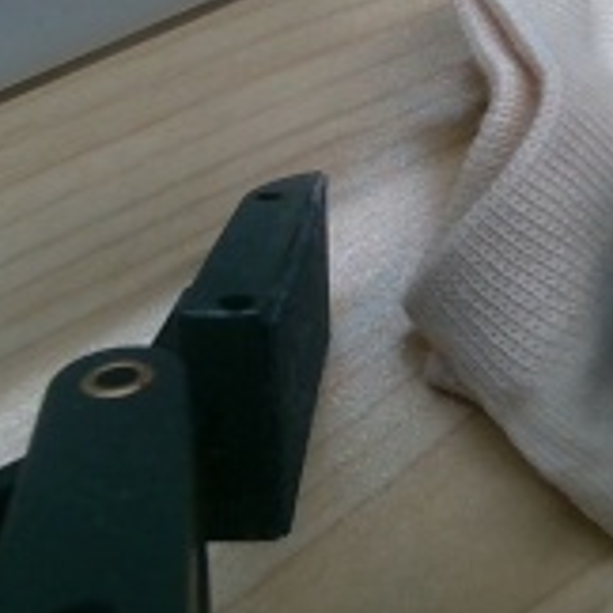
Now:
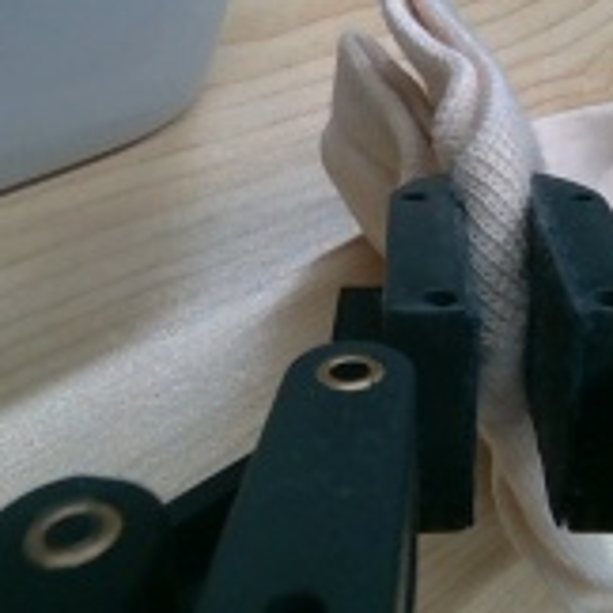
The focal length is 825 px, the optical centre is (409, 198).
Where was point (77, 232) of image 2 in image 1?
[223, 84]
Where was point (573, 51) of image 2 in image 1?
out of view
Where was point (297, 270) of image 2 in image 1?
hidden
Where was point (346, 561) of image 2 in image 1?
on the gripper
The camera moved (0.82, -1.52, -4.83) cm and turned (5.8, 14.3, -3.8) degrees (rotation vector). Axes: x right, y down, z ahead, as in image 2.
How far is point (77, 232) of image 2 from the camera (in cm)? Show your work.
Match in image 1: (223, 84)
Lens distortion: small
Corrected for the turn = (223, 84) rotated by (-5.8, -14.3, 3.8) degrees = (-2, 142)
Disparity in y = 142 - 232 = -90 px
Pixels from centre = 142 - 198 = -56 px
Depth = (focal length × move down - pixels from centre × move ahead) / disparity = (825 × (-1.52) - (-56) × (-4.83)) / (-90) = (-1254 - 270.48) / (-90) = -1524.48 / (-90) = 16.9 cm
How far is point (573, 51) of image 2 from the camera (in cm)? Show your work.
Match in image 1: out of view, so can't triangulate
Estimated depth ≈ 26.0 cm
